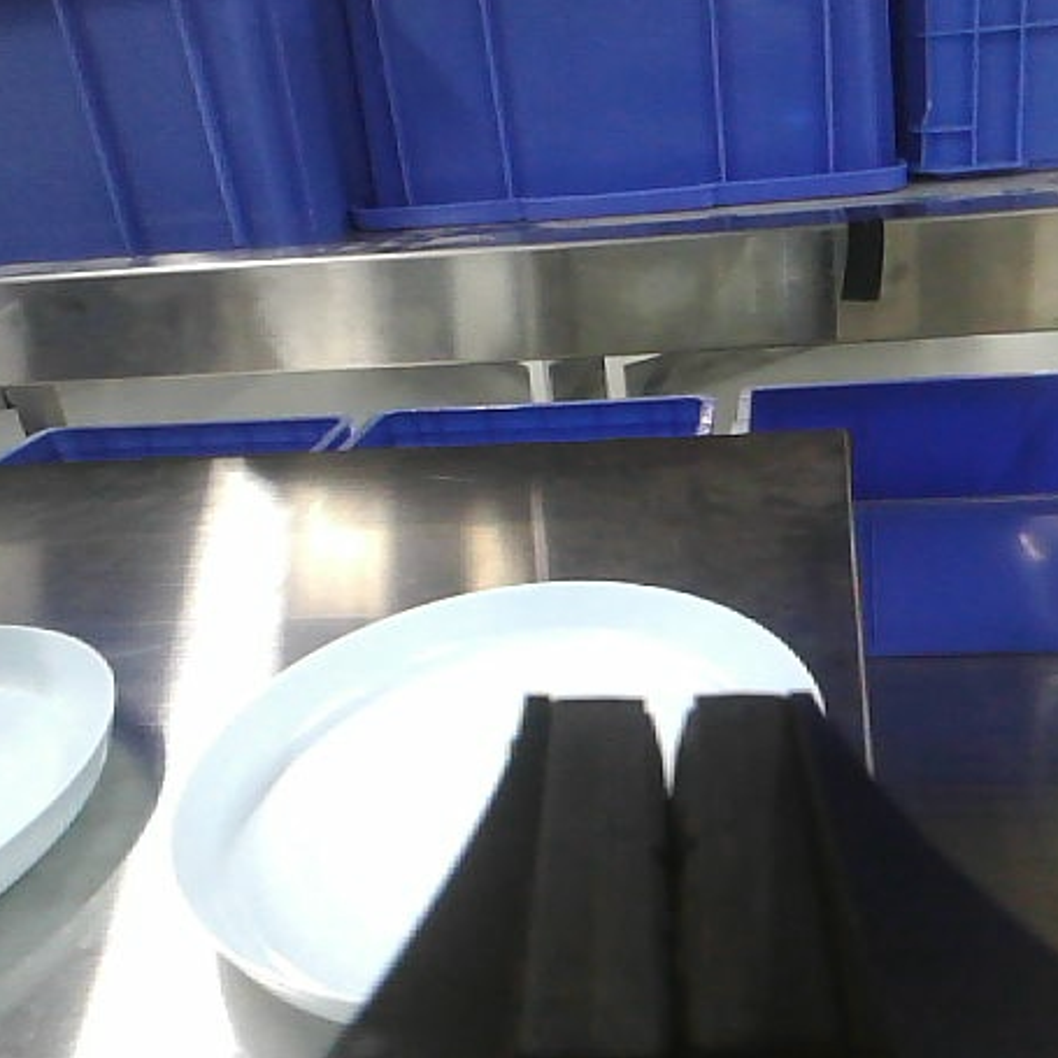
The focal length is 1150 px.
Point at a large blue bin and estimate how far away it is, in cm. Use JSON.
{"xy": [129, 96], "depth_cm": 64.2}
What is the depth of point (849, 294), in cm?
52.7
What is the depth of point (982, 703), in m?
1.097
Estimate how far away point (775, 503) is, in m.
0.483
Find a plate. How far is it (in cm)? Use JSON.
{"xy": [329, 815], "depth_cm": 31.7}
